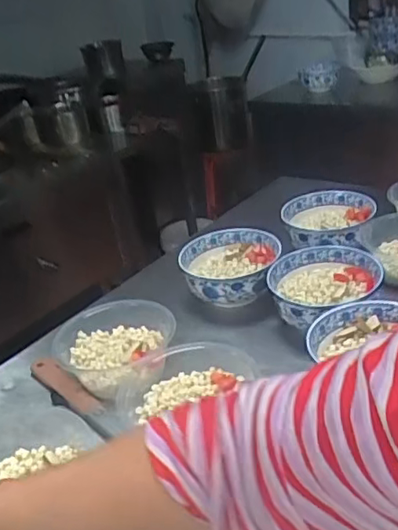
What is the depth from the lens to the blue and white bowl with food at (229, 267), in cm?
96.8
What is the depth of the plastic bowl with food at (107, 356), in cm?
81.9
